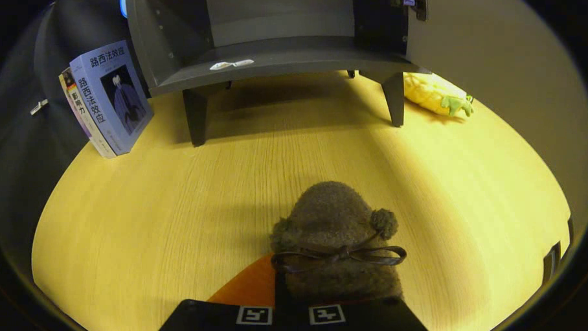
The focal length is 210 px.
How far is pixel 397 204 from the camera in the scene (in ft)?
0.69

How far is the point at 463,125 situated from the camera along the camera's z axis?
315mm

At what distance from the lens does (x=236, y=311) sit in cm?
6.4

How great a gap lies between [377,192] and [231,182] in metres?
0.17

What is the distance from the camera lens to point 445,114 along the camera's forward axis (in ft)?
1.06

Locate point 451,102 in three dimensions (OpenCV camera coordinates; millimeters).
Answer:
(288, -132, 294)

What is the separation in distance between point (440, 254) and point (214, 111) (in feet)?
1.47

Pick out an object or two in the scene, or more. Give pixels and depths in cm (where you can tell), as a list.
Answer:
- yellow plush toy (436,93): 30.2 cm
- shoe cabinet (267,6): 35.6 cm
- tabletop (164,201): 23.4 cm
- door hinge (416,2)

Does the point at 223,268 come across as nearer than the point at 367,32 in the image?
Yes

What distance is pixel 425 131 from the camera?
307mm

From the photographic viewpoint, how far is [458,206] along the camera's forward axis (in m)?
0.20

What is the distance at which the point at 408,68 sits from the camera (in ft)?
0.73

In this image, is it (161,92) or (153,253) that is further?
(161,92)

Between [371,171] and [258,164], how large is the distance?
143mm

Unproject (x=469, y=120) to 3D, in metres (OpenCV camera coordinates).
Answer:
(0.379, -0.109, 0.330)

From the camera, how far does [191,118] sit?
11.53 inches

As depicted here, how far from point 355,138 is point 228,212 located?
0.21 metres

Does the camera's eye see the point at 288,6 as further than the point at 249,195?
Yes
